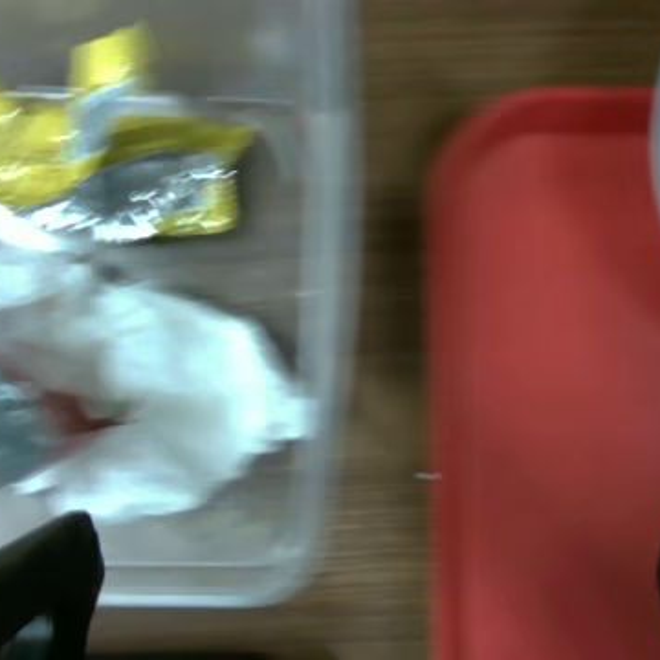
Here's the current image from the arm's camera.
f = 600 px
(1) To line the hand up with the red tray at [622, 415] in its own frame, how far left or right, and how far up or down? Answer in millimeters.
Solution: Right 101 mm, down 69 mm
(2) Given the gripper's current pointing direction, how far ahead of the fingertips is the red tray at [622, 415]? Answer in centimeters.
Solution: 13.8 cm
